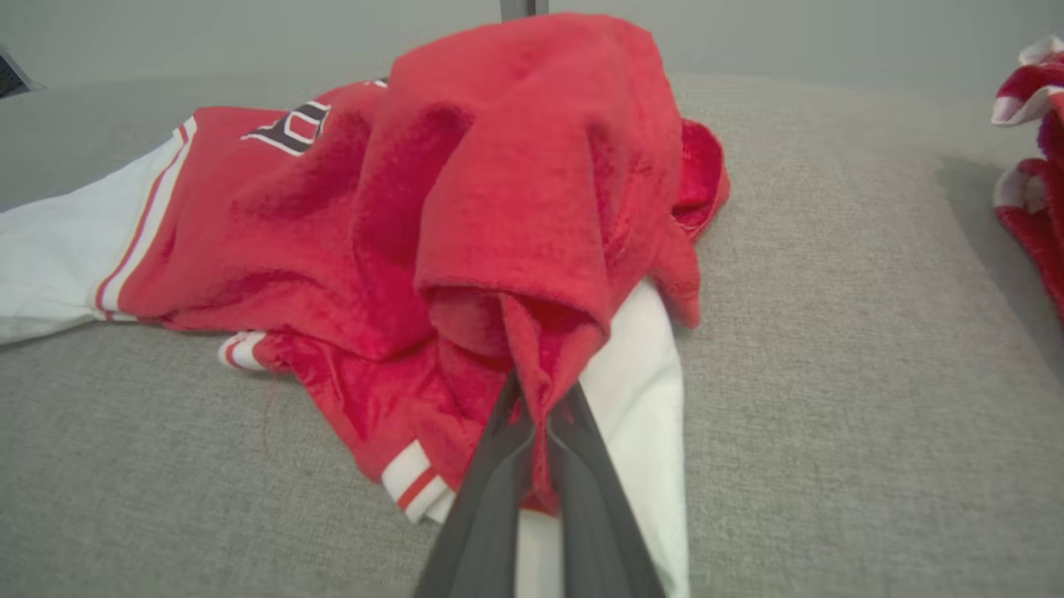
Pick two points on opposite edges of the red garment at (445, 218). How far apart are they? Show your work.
True span ≈ 16.0 cm
Edge pixels: (233, 363), (662, 70)
Span in the image = √((662 − 233)² + (363 − 70)²) = 520 px
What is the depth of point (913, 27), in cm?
46.5
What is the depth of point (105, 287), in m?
0.151
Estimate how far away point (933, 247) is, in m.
0.169
